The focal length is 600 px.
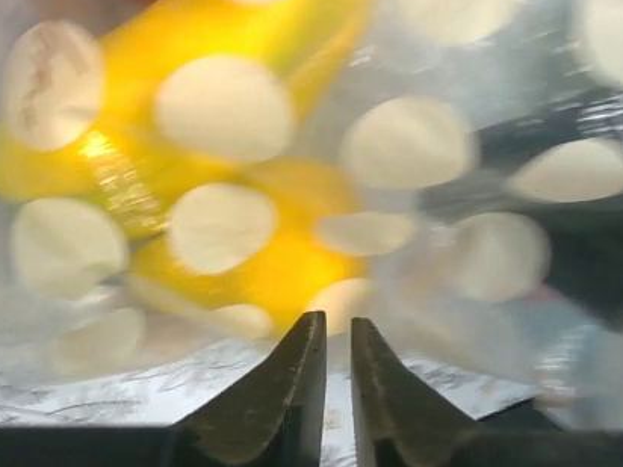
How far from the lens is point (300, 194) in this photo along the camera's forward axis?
16.2 cm

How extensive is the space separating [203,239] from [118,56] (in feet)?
0.169

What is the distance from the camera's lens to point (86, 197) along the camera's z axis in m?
0.156

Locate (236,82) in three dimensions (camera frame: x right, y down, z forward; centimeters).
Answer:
(-1.7, -3.5, 13.9)

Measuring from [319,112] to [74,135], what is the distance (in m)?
0.059

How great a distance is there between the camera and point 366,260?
0.187m

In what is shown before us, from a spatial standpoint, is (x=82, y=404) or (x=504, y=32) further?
(x=82, y=404)

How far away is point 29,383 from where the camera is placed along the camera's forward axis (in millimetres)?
222

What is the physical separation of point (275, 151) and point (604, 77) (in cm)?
7.6

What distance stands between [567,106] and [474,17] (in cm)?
2.9

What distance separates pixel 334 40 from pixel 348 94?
0.042ft

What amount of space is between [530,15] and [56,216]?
126mm

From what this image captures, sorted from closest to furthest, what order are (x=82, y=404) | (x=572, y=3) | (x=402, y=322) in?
(x=572, y=3) → (x=402, y=322) → (x=82, y=404)

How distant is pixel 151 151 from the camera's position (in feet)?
0.495

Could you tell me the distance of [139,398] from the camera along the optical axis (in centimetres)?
24.7

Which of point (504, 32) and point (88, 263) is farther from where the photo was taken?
point (88, 263)

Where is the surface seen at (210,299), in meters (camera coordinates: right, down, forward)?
(-0.030, 0.020, 0.182)

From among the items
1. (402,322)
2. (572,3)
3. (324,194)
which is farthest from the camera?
(402,322)

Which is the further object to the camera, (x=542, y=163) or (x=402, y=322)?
(x=402, y=322)

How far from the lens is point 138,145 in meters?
0.150

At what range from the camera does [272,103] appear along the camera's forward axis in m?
0.139

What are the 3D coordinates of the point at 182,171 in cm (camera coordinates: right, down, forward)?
(-3.3, -1.6, 15.5)

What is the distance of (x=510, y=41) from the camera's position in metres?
0.129
